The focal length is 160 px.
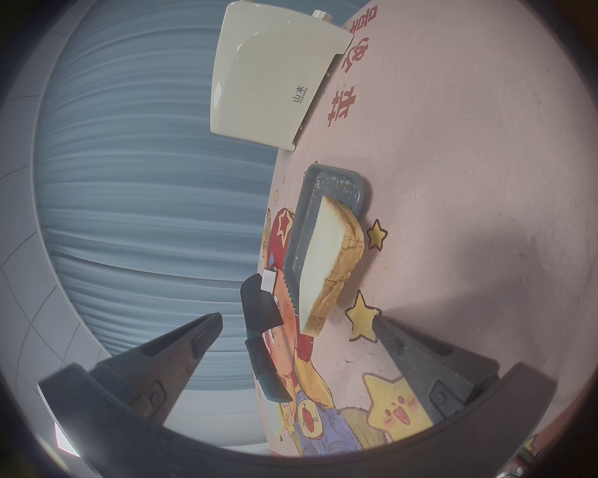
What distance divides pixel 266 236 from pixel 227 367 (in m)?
2.52

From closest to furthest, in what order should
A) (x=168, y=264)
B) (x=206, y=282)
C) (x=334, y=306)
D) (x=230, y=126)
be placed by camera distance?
(x=334, y=306)
(x=230, y=126)
(x=168, y=264)
(x=206, y=282)

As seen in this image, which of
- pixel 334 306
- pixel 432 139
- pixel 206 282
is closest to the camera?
pixel 432 139

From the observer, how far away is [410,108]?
0.234ft

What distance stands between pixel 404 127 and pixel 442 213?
0.06m

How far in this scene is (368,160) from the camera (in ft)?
0.35

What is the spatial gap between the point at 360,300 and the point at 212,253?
1.10 meters

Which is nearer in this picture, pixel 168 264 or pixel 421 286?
pixel 421 286

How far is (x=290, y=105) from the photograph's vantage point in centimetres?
20.3

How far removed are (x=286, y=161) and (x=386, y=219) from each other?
0.30 meters

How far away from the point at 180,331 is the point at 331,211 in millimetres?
114

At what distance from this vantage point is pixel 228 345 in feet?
5.01

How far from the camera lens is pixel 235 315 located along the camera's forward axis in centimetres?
132.5

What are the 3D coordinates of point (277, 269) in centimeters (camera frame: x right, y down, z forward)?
(-4.4, 6.3, 32.1)

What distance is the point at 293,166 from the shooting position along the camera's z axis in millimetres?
279

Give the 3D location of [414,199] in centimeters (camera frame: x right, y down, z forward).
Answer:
(6.2, -2.1, 7.5)

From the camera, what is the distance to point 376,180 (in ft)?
0.33

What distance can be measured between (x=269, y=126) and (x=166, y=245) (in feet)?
3.47

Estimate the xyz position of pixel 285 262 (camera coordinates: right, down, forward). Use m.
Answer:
(-0.020, 0.035, 0.232)

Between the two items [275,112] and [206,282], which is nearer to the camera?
[275,112]

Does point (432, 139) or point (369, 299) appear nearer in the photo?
point (432, 139)

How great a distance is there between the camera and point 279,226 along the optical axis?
12.99 inches

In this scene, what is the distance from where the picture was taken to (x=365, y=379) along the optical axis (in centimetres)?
8.6
